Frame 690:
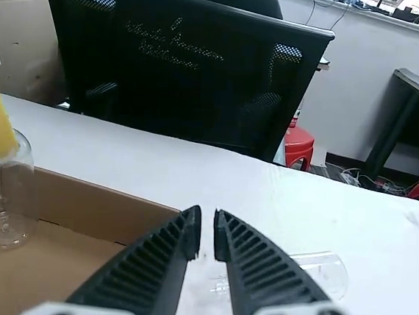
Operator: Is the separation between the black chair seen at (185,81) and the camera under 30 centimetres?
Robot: No.
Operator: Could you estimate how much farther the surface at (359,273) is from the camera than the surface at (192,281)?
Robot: 4 centimetres.
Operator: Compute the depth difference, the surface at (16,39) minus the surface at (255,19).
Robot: 43 centimetres.
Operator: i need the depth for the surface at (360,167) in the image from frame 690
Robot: 193 centimetres.
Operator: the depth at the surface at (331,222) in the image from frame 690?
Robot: 38 centimetres.
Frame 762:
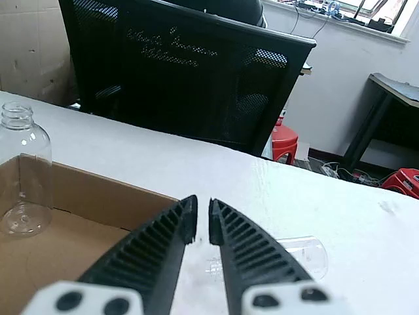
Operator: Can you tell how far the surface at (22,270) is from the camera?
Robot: 24 centimetres.
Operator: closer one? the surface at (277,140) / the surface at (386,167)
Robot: The surface at (277,140).
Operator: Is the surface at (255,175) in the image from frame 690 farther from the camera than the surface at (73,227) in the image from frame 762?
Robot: Yes.
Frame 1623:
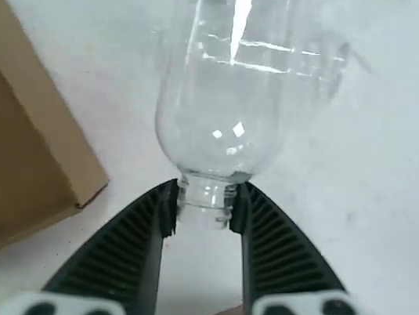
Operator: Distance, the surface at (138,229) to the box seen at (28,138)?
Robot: 20 centimetres.
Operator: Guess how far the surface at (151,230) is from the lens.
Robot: 11 centimetres.
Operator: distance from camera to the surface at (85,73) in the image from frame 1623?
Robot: 24 centimetres.
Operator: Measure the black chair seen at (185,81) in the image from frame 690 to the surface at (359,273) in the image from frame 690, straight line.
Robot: 39 centimetres.
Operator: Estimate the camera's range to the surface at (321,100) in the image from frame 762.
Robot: 177 centimetres.
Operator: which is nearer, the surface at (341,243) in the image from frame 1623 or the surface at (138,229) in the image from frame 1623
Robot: The surface at (138,229) in the image from frame 1623.
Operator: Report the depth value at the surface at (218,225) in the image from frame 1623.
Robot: 13 centimetres.
